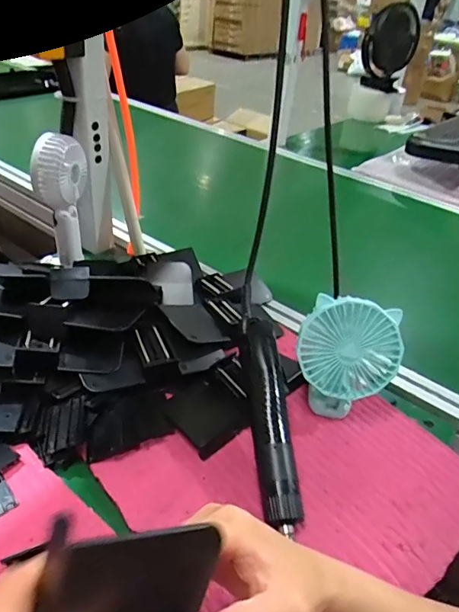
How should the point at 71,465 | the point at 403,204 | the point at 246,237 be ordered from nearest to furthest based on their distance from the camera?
the point at 71,465 < the point at 403,204 < the point at 246,237

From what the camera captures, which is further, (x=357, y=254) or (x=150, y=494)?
(x=357, y=254)

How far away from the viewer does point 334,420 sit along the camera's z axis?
49.2 cm

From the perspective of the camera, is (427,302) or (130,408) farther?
(427,302)

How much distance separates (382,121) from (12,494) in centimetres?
162.4

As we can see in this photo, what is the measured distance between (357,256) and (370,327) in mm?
925

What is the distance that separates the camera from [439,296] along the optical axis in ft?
3.86

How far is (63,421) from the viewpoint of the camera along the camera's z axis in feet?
1.42

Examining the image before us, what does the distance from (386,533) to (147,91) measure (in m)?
2.01

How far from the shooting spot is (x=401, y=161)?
1292mm

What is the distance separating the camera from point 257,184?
145.7 cm

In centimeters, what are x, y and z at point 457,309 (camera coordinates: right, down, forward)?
(54.1, 0.8, 111.3)

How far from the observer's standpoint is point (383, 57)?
153.0 cm

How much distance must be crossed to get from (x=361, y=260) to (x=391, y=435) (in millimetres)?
909

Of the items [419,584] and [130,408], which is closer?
[419,584]

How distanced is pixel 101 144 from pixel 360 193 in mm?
732

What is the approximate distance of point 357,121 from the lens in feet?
5.20

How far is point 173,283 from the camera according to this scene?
63.0 centimetres

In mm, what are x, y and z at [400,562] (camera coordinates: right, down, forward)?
(139, 209, 377)

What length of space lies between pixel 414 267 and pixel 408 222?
0.454ft

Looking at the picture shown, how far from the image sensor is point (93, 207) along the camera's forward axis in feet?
2.29

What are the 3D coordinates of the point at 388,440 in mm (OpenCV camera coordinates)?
(165, 139, 483)

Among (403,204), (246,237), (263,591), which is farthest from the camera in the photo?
(246,237)
